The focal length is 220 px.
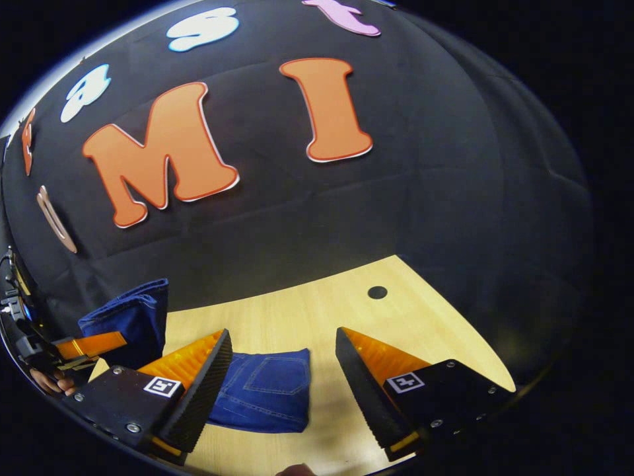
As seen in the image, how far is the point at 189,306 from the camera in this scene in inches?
23.37

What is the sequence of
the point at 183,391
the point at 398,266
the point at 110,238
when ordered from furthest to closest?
the point at 398,266 → the point at 110,238 → the point at 183,391

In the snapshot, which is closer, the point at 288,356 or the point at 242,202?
the point at 288,356

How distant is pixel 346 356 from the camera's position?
0.410 feet

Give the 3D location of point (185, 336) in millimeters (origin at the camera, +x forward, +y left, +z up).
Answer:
(486, 385, -344)

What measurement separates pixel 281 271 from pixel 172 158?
1.491 ft

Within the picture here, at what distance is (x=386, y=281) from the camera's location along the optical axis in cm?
60.2

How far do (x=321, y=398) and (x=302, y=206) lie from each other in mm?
482

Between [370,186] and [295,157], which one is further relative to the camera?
[370,186]

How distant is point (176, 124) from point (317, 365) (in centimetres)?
65.7

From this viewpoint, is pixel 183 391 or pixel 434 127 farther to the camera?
pixel 434 127

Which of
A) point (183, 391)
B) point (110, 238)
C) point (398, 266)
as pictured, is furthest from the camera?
point (398, 266)

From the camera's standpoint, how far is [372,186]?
527 millimetres

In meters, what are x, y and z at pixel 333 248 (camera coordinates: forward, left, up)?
(0.610, -0.047, -0.033)

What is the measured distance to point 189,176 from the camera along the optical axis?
384 millimetres

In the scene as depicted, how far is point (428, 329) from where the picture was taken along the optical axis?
1.311 ft

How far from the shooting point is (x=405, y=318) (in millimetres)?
450

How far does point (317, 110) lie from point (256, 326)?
2.061 feet

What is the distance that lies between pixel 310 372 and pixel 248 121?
1.971 ft

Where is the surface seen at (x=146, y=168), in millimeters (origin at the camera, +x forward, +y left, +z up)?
(336, 371, 185)

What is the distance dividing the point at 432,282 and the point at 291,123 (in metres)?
0.747

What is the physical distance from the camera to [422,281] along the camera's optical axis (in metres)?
0.563

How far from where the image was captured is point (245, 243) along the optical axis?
20.49 inches
